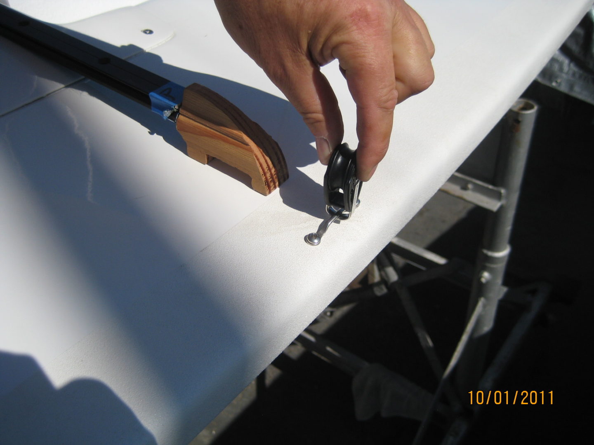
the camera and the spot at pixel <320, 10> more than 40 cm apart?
yes

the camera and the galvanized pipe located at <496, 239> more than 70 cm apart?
yes

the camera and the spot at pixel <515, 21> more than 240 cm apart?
no

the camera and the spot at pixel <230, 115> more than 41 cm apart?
yes

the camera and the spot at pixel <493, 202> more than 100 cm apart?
yes

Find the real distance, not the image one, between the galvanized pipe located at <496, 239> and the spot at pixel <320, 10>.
Straight line: 948 mm.

